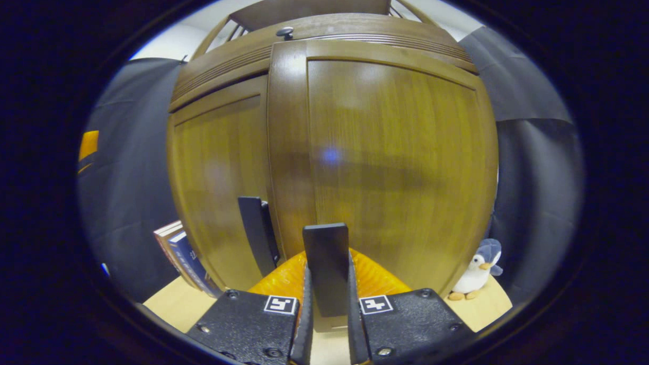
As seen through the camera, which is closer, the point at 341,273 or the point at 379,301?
the point at 379,301

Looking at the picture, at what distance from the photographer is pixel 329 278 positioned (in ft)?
0.369

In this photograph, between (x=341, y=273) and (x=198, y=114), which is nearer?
(x=341, y=273)

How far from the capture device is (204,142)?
0.628 ft

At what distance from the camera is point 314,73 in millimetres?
125

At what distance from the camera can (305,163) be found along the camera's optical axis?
148 millimetres

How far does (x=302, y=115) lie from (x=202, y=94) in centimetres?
20.1

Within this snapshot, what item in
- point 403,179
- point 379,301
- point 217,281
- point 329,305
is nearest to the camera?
point 379,301

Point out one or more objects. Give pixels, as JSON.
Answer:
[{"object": "toy penguin", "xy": [479, 269]}]

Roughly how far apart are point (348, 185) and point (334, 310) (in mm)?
136

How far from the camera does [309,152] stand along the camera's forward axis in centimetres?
14.9

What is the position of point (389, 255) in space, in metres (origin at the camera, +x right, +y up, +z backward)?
(0.076, -0.097, -0.173)

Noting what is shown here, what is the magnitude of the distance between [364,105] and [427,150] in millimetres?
72

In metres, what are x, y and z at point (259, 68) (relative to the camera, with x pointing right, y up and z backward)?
(-0.085, 0.169, -0.161)

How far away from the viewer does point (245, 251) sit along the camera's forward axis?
8.89 inches

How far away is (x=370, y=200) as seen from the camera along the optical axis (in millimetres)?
158

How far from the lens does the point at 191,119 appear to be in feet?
0.616

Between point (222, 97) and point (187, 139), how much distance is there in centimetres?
9.8
